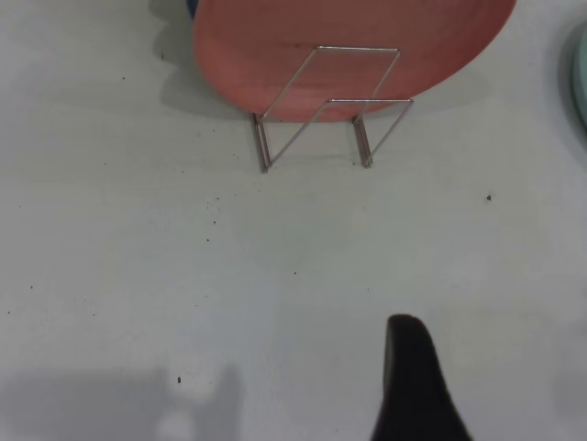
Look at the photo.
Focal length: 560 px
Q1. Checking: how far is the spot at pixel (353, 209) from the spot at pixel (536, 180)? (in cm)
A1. roughly 13.9 centimeters

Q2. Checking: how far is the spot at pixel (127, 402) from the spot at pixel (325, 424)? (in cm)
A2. roughly 10.9 centimeters

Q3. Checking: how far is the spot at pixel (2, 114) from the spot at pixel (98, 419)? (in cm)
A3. roughly 18.2 centimeters

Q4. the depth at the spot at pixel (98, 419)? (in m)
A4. roughly 0.299 meters

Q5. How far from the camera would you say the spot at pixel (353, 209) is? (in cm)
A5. roughly 36.8 centimeters

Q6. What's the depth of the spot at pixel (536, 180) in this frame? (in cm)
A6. roughly 40.3 centimeters

